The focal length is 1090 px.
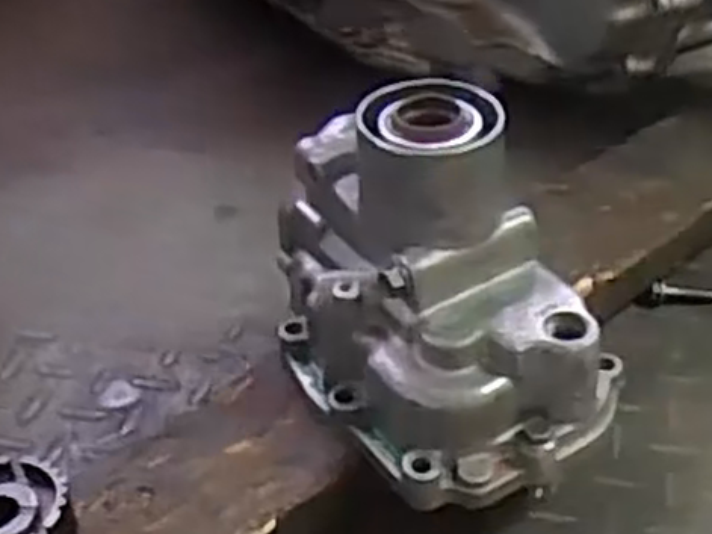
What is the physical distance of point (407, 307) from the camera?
0.484 meters

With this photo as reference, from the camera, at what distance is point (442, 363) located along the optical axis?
47.1 cm

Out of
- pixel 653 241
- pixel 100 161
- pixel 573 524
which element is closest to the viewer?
pixel 573 524

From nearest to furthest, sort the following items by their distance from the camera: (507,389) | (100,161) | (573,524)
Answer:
(507,389)
(573,524)
(100,161)

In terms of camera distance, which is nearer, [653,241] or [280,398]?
[280,398]

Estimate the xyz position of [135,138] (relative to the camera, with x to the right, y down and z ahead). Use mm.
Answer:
(-171, -100, 863)

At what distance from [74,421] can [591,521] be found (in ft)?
0.914

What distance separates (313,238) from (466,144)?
101 mm

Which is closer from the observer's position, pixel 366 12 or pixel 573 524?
pixel 573 524

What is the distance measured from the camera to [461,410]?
0.468 m

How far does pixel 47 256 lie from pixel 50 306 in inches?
1.98

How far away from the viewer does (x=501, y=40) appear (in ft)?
2.666

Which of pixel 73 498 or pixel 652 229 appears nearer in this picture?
pixel 73 498

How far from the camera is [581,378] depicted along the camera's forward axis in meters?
0.467

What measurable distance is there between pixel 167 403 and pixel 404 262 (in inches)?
7.78

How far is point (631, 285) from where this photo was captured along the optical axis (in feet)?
1.996

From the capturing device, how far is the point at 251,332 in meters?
0.658

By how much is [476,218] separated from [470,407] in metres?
0.081

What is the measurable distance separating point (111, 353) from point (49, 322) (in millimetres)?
64

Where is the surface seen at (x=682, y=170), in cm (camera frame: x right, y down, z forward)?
(20.5, -6.1, 67.5)

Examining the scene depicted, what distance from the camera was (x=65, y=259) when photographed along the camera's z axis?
747 millimetres

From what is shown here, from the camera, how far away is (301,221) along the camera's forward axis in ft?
1.752

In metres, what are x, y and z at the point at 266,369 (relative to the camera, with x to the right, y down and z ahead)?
(-0.044, 0.051, 0.551)
